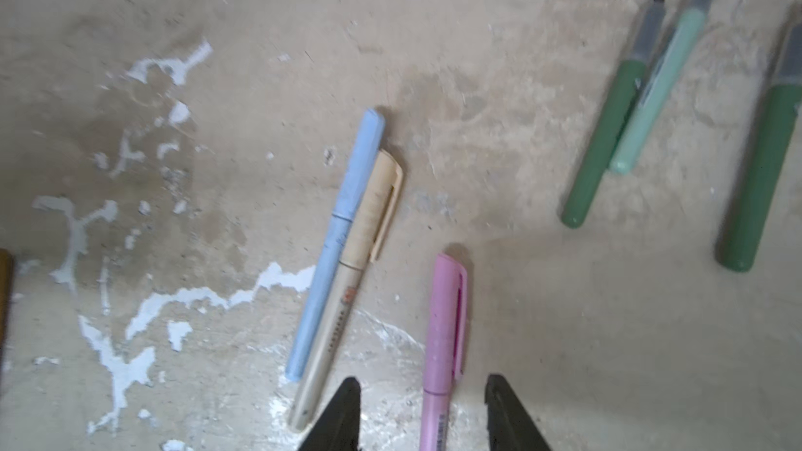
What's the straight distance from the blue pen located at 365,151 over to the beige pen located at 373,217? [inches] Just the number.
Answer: 1.3
